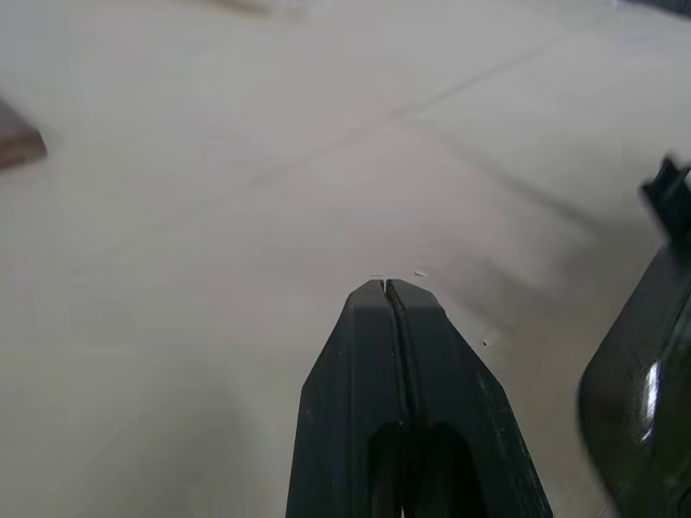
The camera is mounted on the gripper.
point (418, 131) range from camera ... 26.1 cm
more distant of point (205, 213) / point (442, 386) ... point (205, 213)
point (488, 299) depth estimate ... 17.1 cm
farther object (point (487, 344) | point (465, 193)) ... point (465, 193)
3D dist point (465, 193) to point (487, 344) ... 9.2 cm
